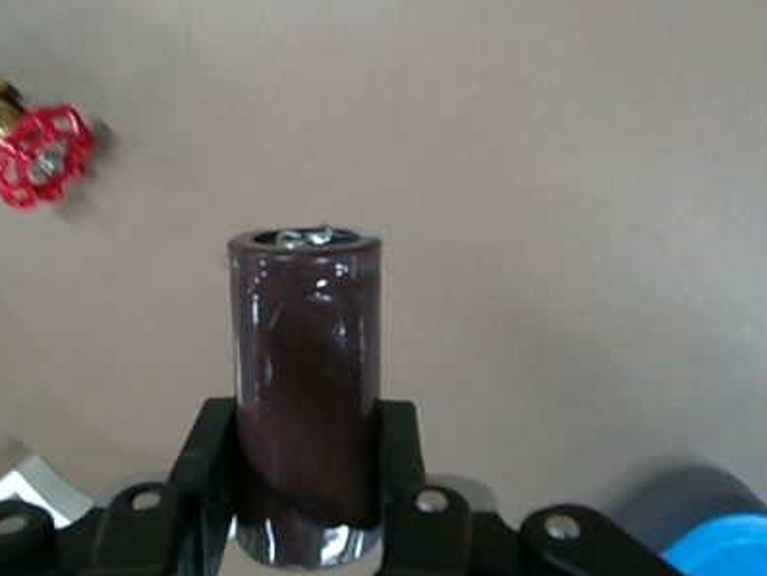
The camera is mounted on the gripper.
Operator: For the dark brown cylindrical capacitor at pixel (306,393), is its width over 40 mm? Return a boolean.
Robot: false
Operator: Roughly how long would you say the dark brown cylindrical capacitor at pixel (306,393) is?
Robot: about 65 mm
Operator: Find the depth of the dark brown cylindrical capacitor at pixel (306,393).
Robot: about 140 mm
